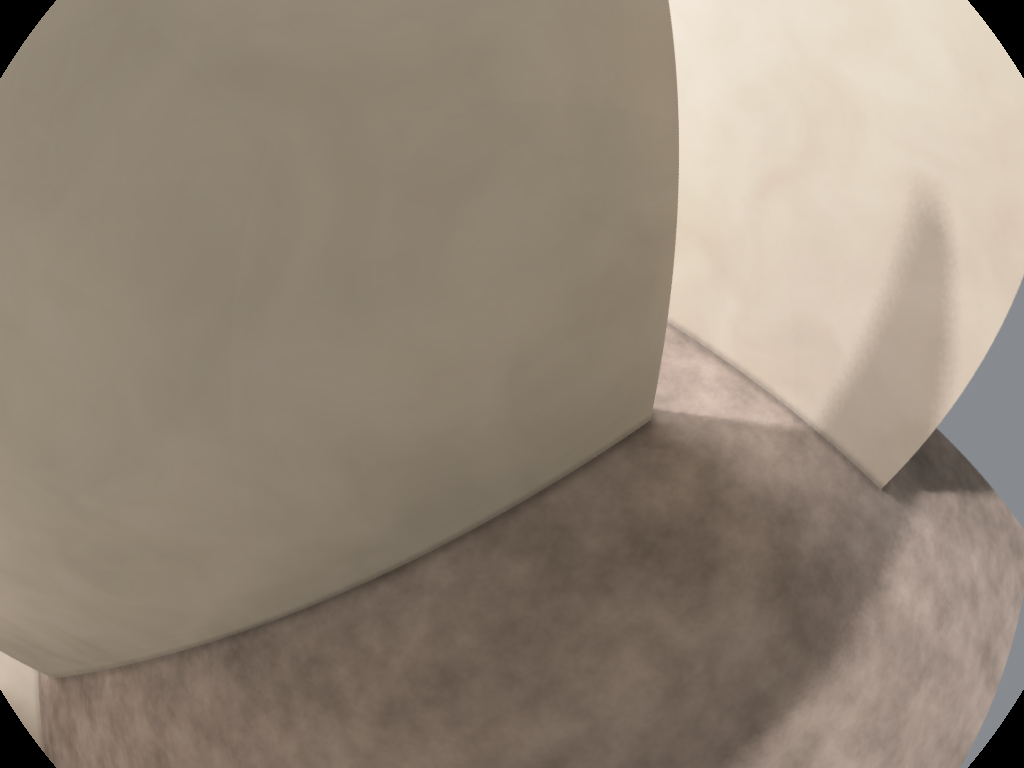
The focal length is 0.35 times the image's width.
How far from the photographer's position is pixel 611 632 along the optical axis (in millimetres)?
717

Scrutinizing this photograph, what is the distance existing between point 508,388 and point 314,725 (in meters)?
1.090

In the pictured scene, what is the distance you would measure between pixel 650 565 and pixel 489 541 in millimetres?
453

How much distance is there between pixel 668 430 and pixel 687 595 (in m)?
0.551

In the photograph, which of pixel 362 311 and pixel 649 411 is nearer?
pixel 362 311

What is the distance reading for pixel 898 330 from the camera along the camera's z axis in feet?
1.871

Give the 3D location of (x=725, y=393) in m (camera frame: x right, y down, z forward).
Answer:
(0.800, 0.036, 1.184)

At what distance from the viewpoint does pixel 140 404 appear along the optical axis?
33.7 centimetres

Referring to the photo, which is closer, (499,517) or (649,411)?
(499,517)

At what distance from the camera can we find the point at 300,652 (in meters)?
0.724

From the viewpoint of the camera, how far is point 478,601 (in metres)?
0.830

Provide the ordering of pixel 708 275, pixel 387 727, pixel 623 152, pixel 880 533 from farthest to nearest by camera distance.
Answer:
pixel 708 275 > pixel 880 533 > pixel 387 727 > pixel 623 152

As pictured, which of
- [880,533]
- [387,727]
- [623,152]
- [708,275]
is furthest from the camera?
[708,275]

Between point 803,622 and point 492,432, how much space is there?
0.996 metres

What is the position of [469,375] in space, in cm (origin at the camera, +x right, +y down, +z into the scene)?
(-7.8, -1.6, 65.3)

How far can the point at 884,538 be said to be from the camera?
625 millimetres

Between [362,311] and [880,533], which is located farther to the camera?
[880,533]

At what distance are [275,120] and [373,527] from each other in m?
0.815

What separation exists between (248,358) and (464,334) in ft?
1.148

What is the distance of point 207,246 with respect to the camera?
1.013 ft

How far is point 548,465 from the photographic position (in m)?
0.983

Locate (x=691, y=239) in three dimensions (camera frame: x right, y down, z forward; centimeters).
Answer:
(68.4, -55.1, 117.6)

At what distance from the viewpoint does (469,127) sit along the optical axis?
0.396 meters
